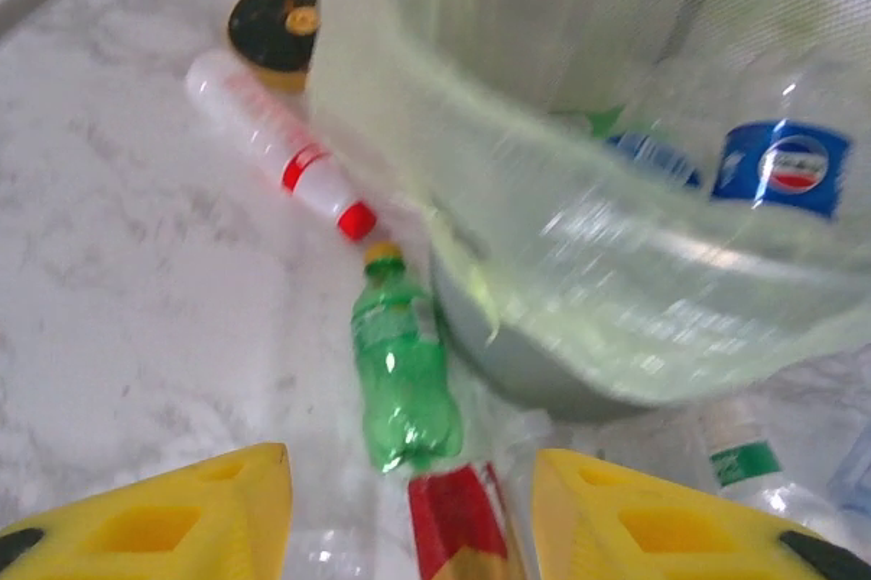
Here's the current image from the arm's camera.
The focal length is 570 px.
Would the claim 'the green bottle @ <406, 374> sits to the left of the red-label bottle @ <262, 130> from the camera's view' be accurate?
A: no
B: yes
A

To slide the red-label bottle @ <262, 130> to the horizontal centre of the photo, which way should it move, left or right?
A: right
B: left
A

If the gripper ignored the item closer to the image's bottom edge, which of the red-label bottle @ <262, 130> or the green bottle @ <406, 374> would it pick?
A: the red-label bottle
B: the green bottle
A

